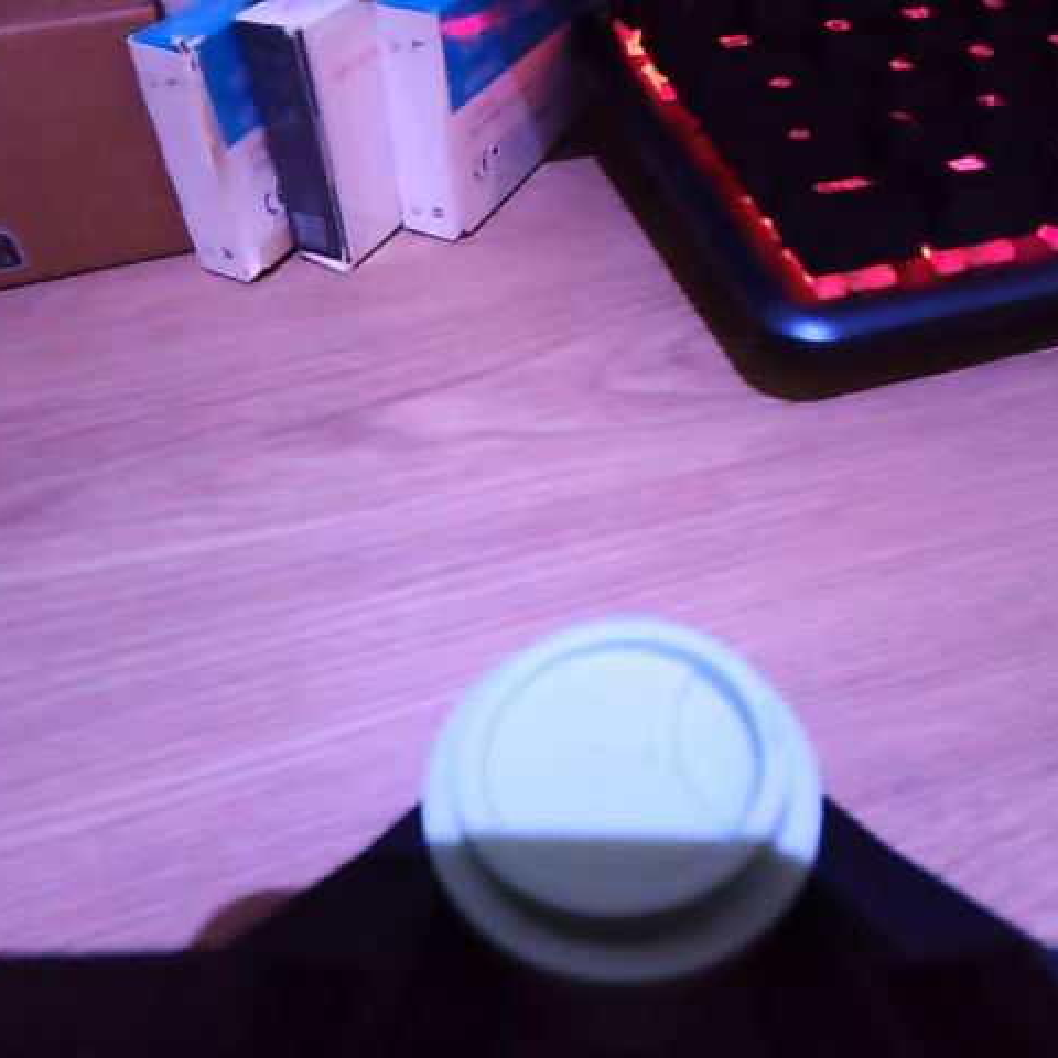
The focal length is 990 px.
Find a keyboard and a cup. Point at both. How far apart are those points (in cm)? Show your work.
Keyboard: pixel (891, 170), depth ≈ 18.0 cm
Cup: pixel (622, 805), depth ≈ 8.1 cm
Difference in the image plane ≈ 10.3 cm
Depth difference = 18.0 − 8.1 = 9.9 cm
Distance = √(difference in the image plane² + depth difference²) = √(10.3² + 9.9²) = 14.3 cm
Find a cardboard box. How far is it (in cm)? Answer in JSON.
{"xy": [9, 142], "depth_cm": 20.4}
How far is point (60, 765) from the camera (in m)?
0.139
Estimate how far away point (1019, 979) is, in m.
0.053
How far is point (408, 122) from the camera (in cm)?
21.7
